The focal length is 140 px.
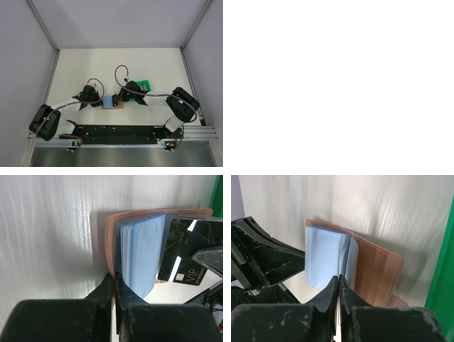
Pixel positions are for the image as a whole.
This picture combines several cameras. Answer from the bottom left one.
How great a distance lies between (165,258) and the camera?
0.16 metres

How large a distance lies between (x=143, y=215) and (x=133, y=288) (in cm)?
7.5

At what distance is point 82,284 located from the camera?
134mm

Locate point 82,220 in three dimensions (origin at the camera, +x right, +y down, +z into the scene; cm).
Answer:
(-2.5, -3.1, 10.8)

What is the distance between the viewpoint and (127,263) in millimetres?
124

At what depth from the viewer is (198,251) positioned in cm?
14.8

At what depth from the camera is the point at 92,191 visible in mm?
103

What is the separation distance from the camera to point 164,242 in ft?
0.51

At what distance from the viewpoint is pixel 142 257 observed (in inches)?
5.28

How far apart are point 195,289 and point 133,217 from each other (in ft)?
0.97

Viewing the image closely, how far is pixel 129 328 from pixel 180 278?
164mm

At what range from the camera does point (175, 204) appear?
6.38 inches

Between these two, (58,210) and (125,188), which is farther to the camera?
(125,188)

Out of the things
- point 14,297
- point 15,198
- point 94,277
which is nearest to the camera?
point 15,198

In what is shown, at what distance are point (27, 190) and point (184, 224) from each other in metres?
0.14

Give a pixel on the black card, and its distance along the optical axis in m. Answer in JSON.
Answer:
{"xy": [179, 258], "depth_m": 0.160}

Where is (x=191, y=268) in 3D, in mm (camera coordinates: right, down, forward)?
(95, 12, 163)

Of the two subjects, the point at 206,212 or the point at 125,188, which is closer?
the point at 125,188
